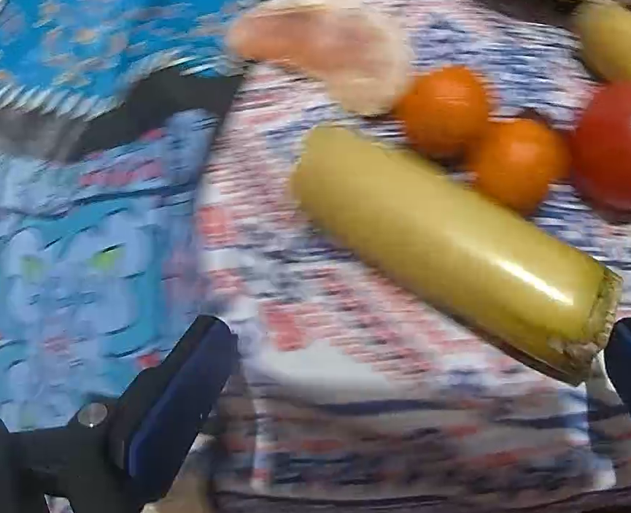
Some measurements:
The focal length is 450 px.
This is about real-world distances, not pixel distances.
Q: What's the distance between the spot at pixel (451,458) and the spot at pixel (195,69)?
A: 17.9 centimeters.
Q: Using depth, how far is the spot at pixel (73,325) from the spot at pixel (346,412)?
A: 12.4 centimeters.
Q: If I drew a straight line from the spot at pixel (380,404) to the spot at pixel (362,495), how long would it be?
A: 2.8 centimeters.
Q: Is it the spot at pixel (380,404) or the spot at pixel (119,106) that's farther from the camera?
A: The spot at pixel (119,106).
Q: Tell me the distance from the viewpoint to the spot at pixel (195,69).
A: 18.3 centimeters.
